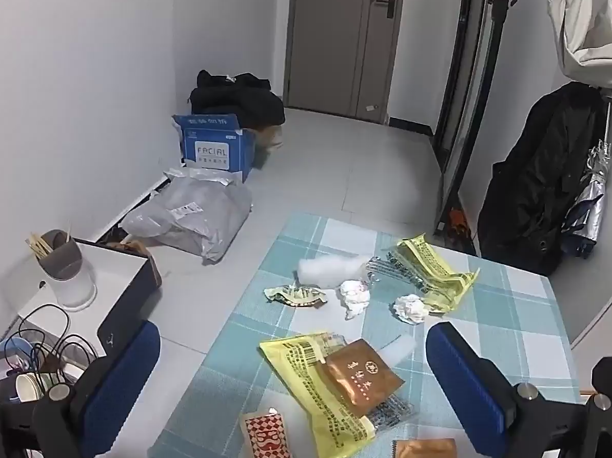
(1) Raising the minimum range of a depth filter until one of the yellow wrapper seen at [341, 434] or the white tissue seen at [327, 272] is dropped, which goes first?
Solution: the yellow wrapper
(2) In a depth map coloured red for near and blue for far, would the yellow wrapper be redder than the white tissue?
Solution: yes
